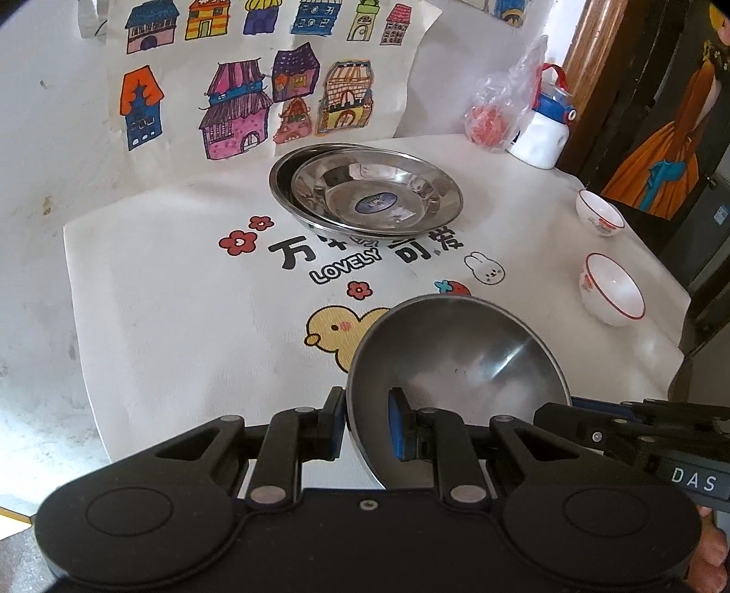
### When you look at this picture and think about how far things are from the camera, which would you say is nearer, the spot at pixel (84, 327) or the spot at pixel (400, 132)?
The spot at pixel (84, 327).

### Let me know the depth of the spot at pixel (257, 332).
8.5 inches.

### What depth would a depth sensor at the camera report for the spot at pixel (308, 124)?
14.0 inches.

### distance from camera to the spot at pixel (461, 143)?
20.0 inches.

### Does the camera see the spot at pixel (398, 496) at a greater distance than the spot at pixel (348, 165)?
Nope.

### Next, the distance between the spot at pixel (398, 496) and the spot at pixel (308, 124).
15.9 inches.

